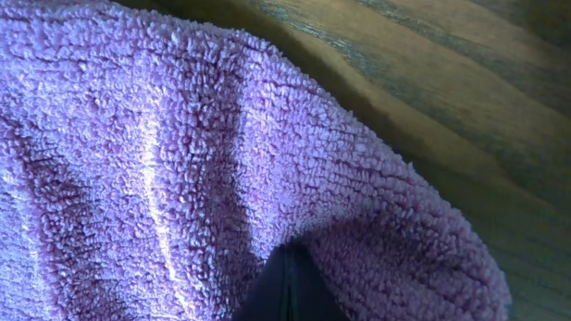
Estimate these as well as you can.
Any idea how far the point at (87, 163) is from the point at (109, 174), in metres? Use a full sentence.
The actual distance between the point at (87, 163) and the point at (109, 174) is close to 0.008 metres.
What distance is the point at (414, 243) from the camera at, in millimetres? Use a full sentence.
The point at (414, 243) sits 82 millimetres from the camera.
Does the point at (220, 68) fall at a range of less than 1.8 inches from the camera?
No.
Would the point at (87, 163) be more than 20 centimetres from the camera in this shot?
No.
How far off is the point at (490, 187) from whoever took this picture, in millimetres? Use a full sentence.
The distance between the lens and the point at (490, 187) is 82 millimetres.
